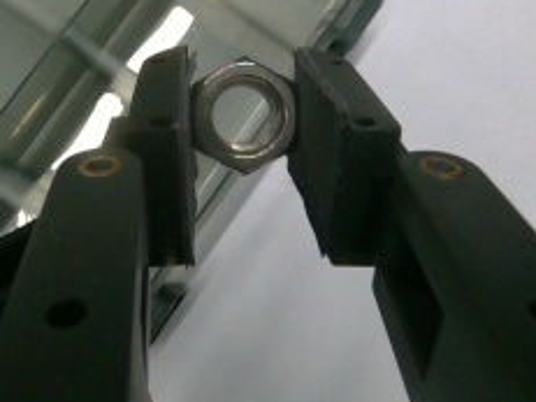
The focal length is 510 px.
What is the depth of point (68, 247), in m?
0.063
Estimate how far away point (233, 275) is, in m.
0.181
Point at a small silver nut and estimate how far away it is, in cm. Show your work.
Location: (244, 156)
Edges: (194, 90), (291, 139)
Size in pixels = sqrt((291 - 194)**2 + (139 - 90)**2) = 109 px
Physical size ~ 2.1 cm
Depth = focal length * physical size / size in pixels = 510 * 2.1 / 109 = 9.8 cm
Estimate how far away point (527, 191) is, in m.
0.187
